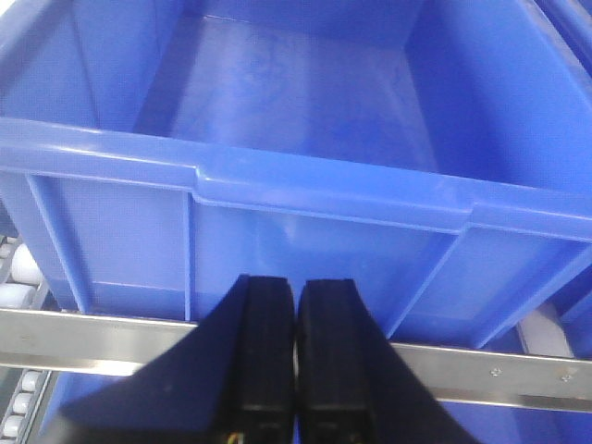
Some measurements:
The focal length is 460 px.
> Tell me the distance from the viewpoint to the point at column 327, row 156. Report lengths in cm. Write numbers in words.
forty-seven centimetres
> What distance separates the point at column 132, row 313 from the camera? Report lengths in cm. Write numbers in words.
thirty-one centimetres
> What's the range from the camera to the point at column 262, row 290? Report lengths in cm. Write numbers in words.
eleven centimetres
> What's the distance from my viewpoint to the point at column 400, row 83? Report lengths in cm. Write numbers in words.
fifty-eight centimetres
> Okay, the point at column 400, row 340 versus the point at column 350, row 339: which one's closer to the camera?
the point at column 350, row 339
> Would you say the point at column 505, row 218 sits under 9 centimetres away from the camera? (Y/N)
N
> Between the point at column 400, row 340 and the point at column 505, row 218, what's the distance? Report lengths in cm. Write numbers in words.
fifteen centimetres
